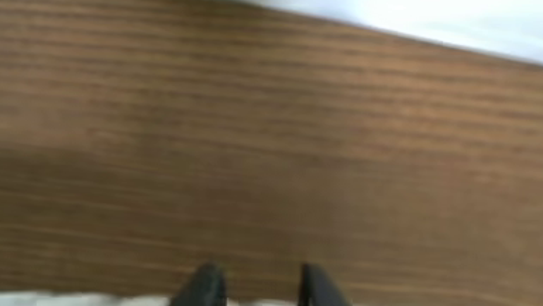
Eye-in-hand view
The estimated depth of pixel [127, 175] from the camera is 8.4 inches.
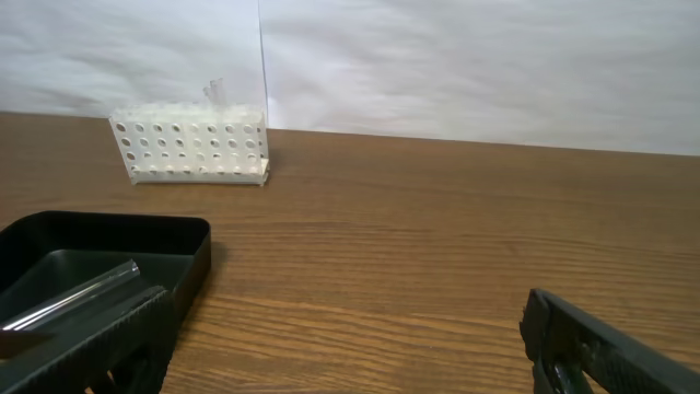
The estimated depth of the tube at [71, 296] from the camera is 12.0 inches.
